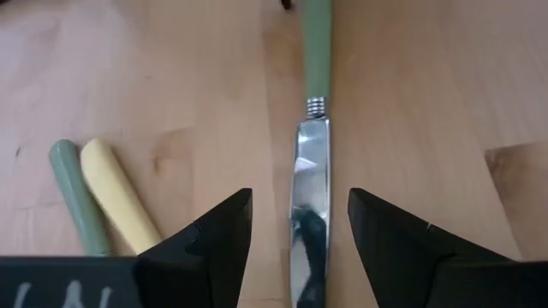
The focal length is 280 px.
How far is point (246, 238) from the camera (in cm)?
9.1
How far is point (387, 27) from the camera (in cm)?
13.8
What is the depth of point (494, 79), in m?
0.114
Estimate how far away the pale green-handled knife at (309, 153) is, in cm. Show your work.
Real size ≈ 1.5 cm
Edges: (296, 153), (329, 154)
Size in pixels = √((329 − 296)² + (154 − 153)²) = 33 px
Depth = focal length × real size / size in pixels = 280 × 1.5 / 33 = 12.7 cm
